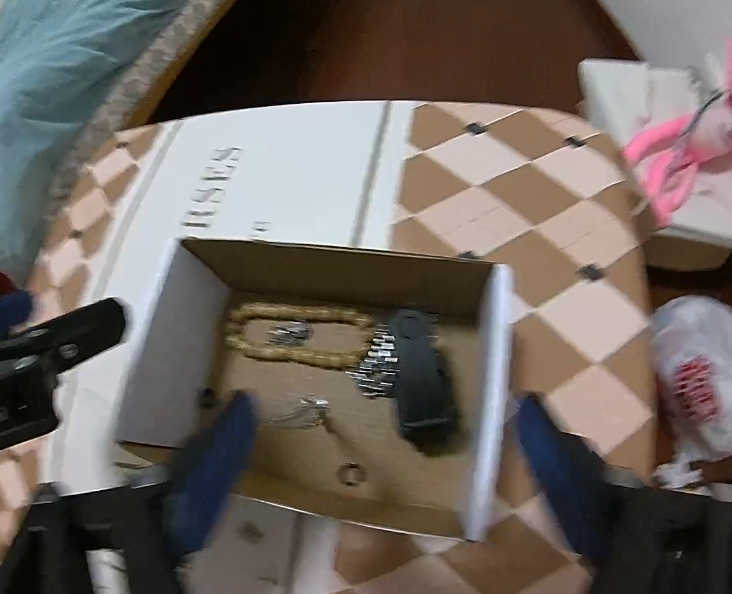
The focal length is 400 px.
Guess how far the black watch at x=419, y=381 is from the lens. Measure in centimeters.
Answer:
17.4 cm.
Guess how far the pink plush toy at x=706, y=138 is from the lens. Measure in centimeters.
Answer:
45.7 cm.
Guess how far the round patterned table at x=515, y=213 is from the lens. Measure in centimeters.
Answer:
25.7 cm.
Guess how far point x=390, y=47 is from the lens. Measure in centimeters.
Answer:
105.9 cm.
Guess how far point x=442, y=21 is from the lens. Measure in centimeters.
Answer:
109.0 cm.
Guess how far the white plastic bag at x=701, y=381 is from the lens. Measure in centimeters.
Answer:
40.7 cm.
